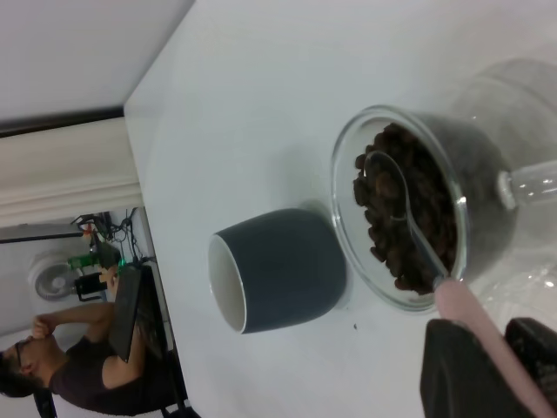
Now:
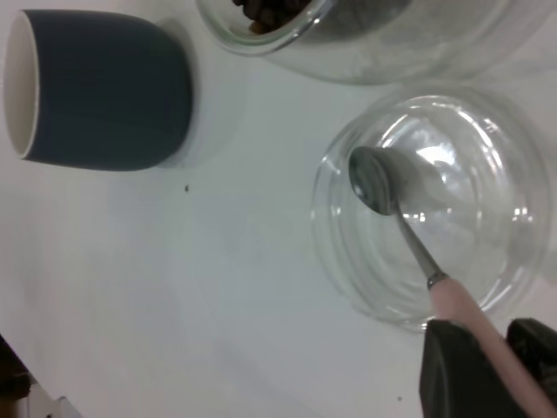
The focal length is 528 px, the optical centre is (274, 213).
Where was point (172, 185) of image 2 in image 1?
[342, 322]
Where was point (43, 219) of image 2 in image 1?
[234, 340]
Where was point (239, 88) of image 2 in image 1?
hidden
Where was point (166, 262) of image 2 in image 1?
[350, 384]
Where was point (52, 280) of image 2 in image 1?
[252, 392]
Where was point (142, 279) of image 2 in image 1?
[332, 396]
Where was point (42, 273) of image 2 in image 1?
[241, 385]
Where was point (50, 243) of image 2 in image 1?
[244, 360]
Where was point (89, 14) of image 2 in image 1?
[260, 222]
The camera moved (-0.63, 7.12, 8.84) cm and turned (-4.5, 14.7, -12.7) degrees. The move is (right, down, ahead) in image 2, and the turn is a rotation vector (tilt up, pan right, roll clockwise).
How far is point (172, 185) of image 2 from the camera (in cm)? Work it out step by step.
In image 1: (342, 322)
Lens distortion: small
Without the rotation = (342, 322) rotated by (4.5, -14.7, 12.7) degrees = (186, 277)
Disparity in y = 277 - 185 = 92 px
Pixels from centre = 277 - 213 = 64 px
Depth = (focal length * move down - pixels from centre * move ahead) / disparity = (528 * 7.12 - 64 * 8.84) / 92 = (3759.36 - 565.76) / 92 = 3193.6 / 92 = 34.7 cm
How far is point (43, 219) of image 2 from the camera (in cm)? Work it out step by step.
In image 1: (234, 340)
Lens distortion: small
Without the rotation = (234, 340) rotated by (4.5, -14.7, 12.7) degrees = (70, 275)
Disparity in y = 275 - 219 = 56 px
Pixels from centre = 275 - 213 = 62 px
Depth = (focal length * move down - pixels from centre * move ahead) / disparity = (528 * 7.12 - 62 * 8.84) / 56 = (3759.36 - 548.08) / 56 = 3211.28 / 56 = 57.3 cm
